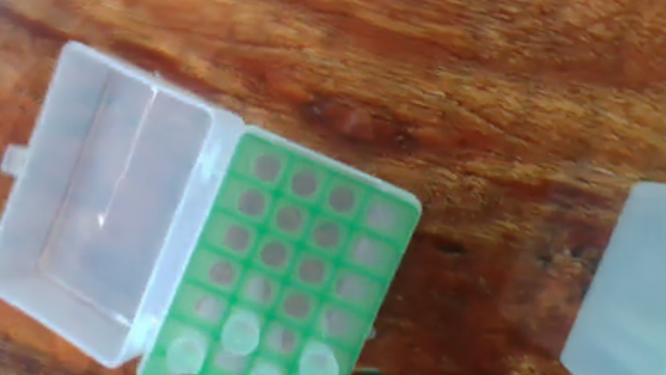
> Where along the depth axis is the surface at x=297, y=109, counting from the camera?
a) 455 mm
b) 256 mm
a
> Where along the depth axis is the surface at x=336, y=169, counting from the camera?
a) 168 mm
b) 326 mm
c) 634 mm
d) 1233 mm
b
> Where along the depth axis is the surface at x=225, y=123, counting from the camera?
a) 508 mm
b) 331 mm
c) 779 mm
b
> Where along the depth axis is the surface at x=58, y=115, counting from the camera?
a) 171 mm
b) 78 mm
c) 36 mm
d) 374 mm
d
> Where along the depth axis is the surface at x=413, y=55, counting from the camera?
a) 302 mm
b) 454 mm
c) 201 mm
b
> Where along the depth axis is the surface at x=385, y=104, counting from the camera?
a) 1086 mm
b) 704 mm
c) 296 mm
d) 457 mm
d
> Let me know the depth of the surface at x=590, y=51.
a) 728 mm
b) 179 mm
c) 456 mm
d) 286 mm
c
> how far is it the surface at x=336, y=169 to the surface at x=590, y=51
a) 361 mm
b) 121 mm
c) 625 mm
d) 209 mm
d
